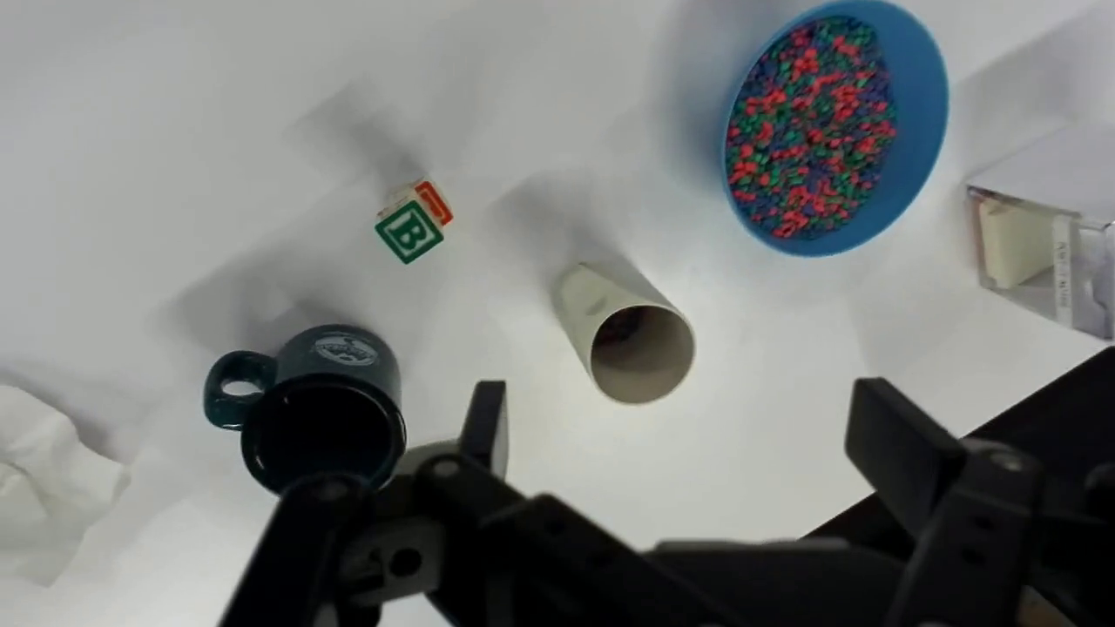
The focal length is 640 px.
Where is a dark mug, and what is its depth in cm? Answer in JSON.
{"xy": [319, 421], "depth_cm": 47.2}
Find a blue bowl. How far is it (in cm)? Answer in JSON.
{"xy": [915, 64], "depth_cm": 45.9}
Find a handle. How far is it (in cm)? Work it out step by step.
Pixel: (241, 367)
Edge pixels: (209, 421), (259, 353)
Size in the image = √((259 − 209)² + (421 − 353)²) = 84 px
Real size ≈ 5.8 cm
Distance = focal length × real size ÷ size in the image = 640 × 5.8 ÷ 84 = 44.2 cm
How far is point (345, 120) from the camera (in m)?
0.424
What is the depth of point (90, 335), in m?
0.446
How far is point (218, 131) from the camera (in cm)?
41.1
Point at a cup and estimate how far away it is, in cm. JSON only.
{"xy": [629, 332], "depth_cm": 51.5}
